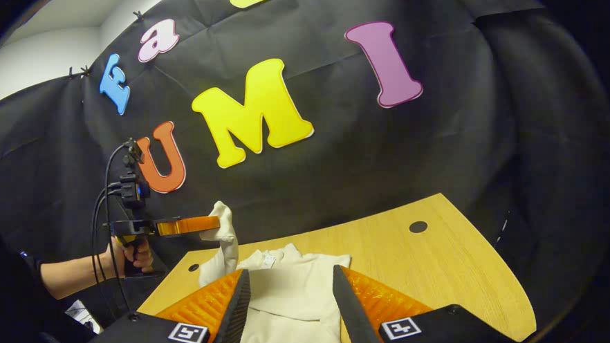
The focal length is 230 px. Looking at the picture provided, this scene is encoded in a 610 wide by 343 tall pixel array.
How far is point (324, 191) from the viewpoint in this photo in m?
0.74

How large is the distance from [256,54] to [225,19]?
252 mm

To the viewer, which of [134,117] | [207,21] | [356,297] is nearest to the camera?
[356,297]

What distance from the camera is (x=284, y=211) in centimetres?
78.3

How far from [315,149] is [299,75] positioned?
0.883ft

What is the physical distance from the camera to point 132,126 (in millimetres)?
754

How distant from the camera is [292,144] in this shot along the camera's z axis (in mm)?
701

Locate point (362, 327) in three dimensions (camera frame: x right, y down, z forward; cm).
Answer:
(2.8, 7.9, 7.5)

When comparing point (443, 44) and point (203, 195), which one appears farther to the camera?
point (203, 195)

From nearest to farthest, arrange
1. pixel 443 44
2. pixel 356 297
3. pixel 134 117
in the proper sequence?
1. pixel 356 297
2. pixel 443 44
3. pixel 134 117

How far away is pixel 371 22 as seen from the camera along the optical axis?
54.1 cm

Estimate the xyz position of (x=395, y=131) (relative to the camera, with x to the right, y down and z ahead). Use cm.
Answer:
(28.1, -14.2, 64.5)

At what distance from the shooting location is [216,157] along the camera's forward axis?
2.472 ft

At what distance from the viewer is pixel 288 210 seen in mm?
779

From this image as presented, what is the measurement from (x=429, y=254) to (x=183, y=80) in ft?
3.28

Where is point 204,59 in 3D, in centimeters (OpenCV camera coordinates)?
(-35.6, -46.6, 65.9)

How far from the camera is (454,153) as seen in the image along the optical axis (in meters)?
0.64

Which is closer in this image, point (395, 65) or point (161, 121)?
point (395, 65)

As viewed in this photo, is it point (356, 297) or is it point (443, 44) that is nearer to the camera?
point (356, 297)

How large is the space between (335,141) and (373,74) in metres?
0.27

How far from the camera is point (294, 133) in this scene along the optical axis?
69.0 cm

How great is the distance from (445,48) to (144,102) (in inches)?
45.64

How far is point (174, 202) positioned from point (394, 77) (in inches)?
38.98
